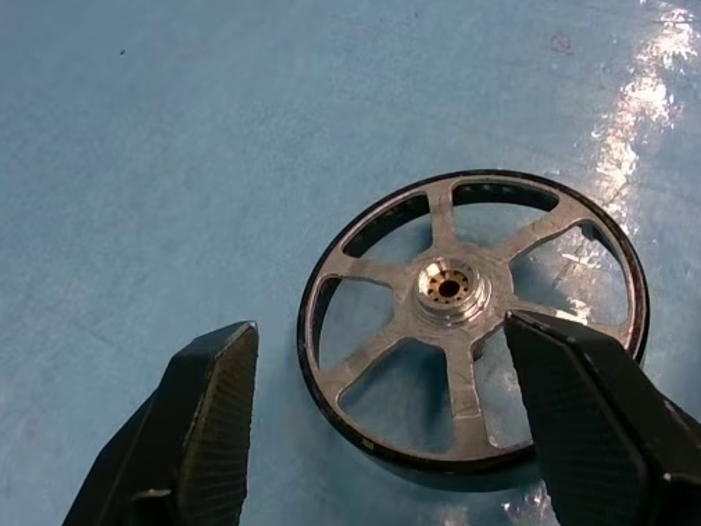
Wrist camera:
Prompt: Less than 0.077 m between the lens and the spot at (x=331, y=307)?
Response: nope

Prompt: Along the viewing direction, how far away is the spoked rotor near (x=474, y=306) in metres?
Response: 0.127

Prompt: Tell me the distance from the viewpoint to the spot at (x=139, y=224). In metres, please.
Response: 0.176

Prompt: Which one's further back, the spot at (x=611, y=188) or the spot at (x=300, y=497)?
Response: spot at (x=611, y=188)

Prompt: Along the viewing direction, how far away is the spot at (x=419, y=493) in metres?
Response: 0.133

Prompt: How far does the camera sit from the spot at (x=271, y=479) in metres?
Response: 0.138

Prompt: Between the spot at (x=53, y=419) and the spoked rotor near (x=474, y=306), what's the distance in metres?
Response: 0.121

